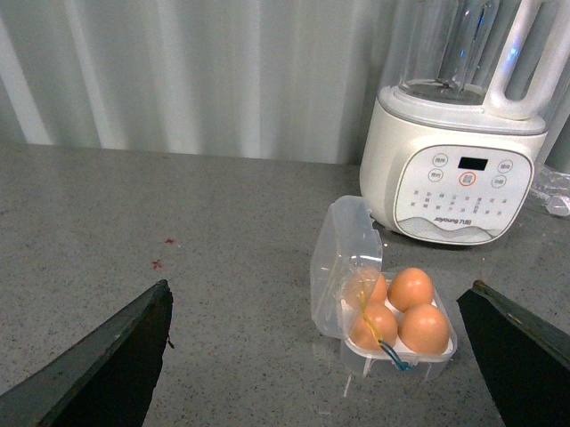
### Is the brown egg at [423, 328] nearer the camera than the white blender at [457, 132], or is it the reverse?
the brown egg

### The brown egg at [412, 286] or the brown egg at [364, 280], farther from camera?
the brown egg at [412, 286]

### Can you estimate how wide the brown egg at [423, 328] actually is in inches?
about 1.6 inches

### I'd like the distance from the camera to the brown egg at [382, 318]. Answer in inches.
about 11.7 inches

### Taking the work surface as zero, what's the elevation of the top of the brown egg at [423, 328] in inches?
about 2.2 inches

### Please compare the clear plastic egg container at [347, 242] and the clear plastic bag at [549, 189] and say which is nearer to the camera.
the clear plastic egg container

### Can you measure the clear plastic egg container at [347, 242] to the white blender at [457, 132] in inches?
about 8.7 inches

